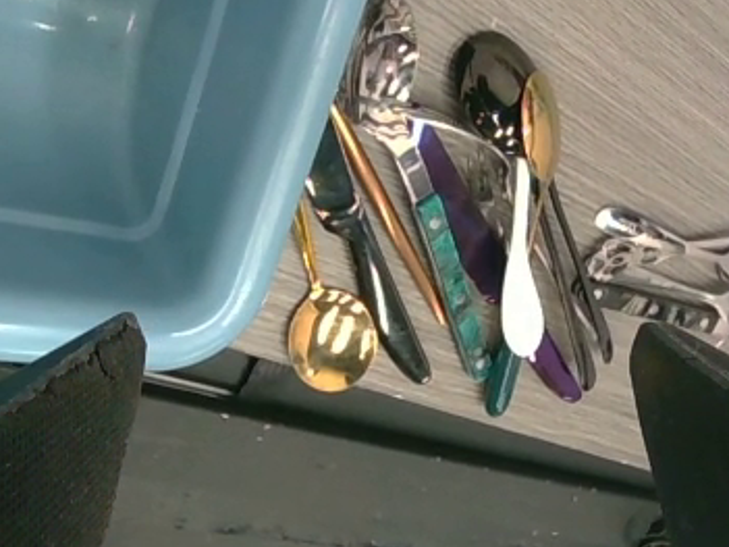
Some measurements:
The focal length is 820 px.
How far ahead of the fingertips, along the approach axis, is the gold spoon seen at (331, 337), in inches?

4.3in

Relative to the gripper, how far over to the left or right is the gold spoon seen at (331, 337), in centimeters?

3.1cm to the left

